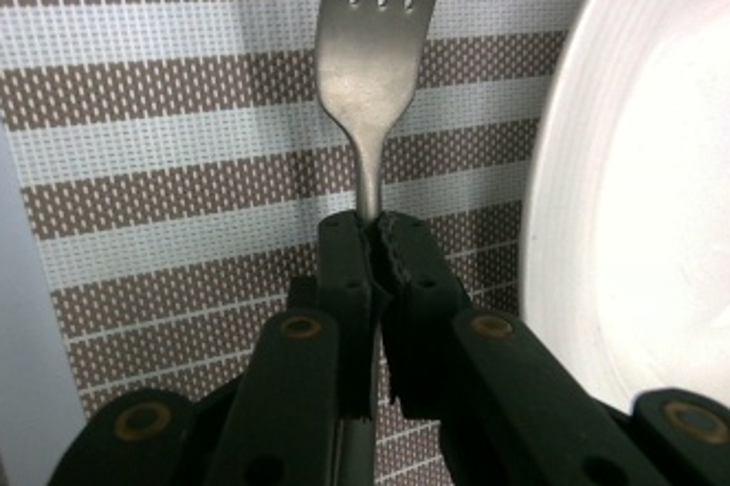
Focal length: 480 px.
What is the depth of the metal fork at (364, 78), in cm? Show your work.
Physical size ≈ 1.8 cm
Opposite edges: (317, 67), (413, 91)
Size in the image = sqrt((413 - 317)^2 + (91 - 67)^2) = 99 px
Distance from the camera = focal length * physical size / size in the image = 480 * 1.8 / 99 = 8.7 cm
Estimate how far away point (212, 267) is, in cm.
11.2
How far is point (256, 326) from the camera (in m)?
0.119
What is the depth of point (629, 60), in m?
0.103
